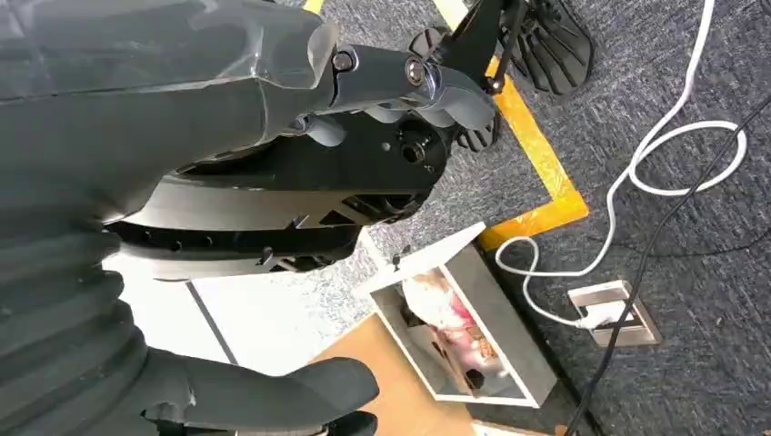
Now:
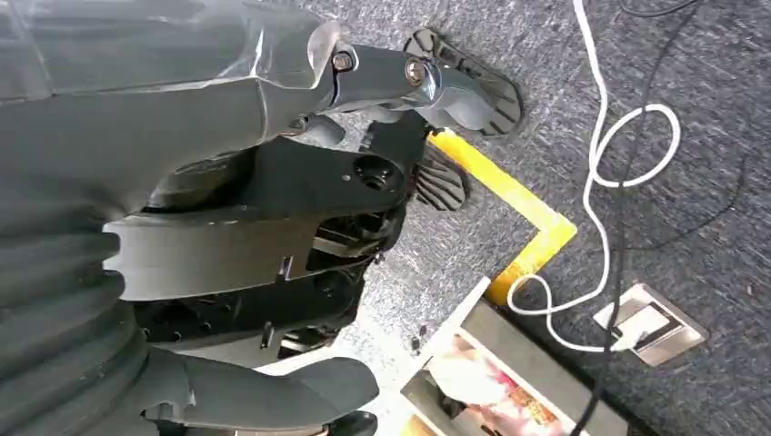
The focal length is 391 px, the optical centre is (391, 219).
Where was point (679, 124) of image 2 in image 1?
[745, 153]
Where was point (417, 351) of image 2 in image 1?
[397, 267]
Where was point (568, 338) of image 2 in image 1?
[536, 299]
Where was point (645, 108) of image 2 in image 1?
[719, 123]
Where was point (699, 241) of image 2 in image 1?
[698, 265]
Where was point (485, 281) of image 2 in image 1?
[481, 226]
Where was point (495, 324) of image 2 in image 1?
[475, 268]
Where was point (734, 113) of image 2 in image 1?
out of view
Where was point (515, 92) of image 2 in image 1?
[589, 51]
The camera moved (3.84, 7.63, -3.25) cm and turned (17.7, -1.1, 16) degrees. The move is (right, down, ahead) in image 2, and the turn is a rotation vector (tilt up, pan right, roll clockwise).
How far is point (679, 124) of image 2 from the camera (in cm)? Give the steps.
In image 1: (745, 153)
Lens distortion: small
Corrected for the turn = (745, 153) rotated by (-17.7, 1.1, -16) degrees = (729, 179)
Disparity in y = 179 - 124 = 55 px
Pixels from centre = 179 - 219 = -40 px
Depth = (focal length * move down - pixels from centre * move ahead) / disparity = (391 * 7.63 - (-40) * (-3.25)) / 55 = (2983.33 - 130) / 55 = 2853.33 / 55 = 51.9 cm
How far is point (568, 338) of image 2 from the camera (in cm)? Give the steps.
In image 1: (536, 299)
Lens distortion: small
Corrected for the turn = (536, 299) rotated by (-17.7, 1.1, -16) degrees = (596, 385)
Disparity in y = 385 - 338 = 47 px
Pixels from centre = 385 - 219 = 166 px
Depth = (focal length * move down - pixels from centre * move ahead) / disparity = (391 * 7.63 - 166 * (-3.25)) / 47 = (2983.33 - (-539.5)) / 47 = 3522.83 / 47 = 75.0 cm
